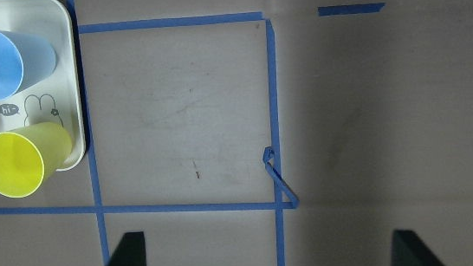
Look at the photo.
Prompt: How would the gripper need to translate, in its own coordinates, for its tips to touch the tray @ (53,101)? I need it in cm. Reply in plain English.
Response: I'd say 25.1 centimetres to the left, 0.6 centimetres up and 35.4 centimetres forward.

